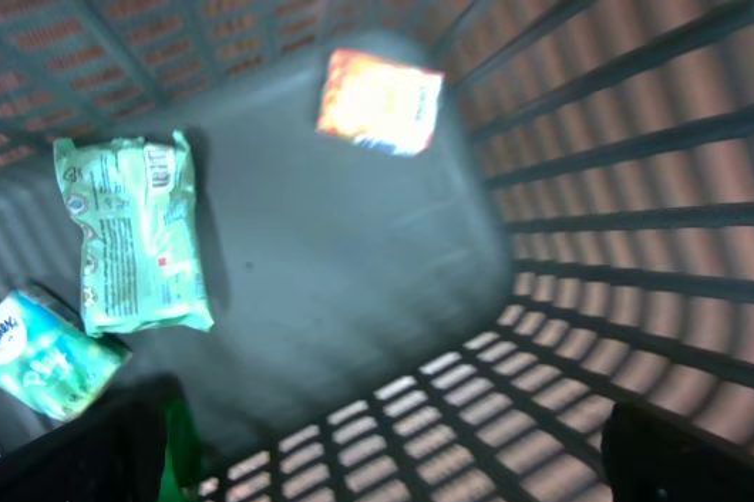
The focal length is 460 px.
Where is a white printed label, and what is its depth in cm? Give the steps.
Position in the image: (157, 154)
Endpoints: (159, 145), (159, 192)
Apparent size = 192 - 145 = 47 px
Real size: about 2.8 cm
Distance from the camera = focal length * real size / apparent size = 460 * 2.8 / 47 = 27.4 cm
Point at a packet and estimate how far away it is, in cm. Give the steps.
Position in the image: (124, 178)
Endpoints: (121, 139), (144, 329)
Apparent size = sqrt((144 - 121)^2 + (329 - 139)^2) = 191 px
Real size: about 11.5 cm
Distance from the camera = focal length * real size / apparent size = 460 * 11.5 / 191 = 27.7 cm
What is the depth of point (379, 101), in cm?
29.9
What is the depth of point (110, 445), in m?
0.079
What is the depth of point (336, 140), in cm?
31.7
